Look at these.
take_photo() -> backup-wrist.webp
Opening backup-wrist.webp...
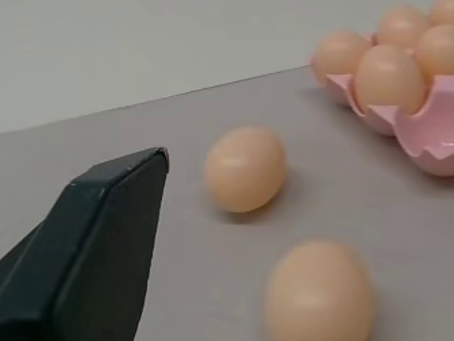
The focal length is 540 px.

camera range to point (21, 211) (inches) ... 11.5
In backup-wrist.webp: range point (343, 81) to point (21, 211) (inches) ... 7.5
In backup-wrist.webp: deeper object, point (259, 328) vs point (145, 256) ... point (259, 328)
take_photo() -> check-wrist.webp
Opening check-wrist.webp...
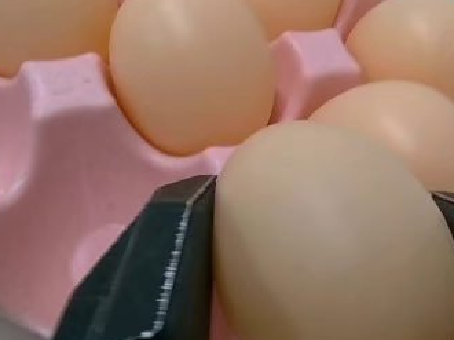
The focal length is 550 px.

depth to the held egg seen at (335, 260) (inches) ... 2.9
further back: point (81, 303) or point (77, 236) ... point (77, 236)
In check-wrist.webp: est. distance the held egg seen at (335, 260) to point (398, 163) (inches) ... 0.8
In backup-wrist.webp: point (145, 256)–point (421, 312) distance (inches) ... 5.6
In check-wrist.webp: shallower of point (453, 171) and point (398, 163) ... point (398, 163)
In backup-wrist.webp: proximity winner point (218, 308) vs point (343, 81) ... point (218, 308)
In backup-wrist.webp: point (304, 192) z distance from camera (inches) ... 10.6
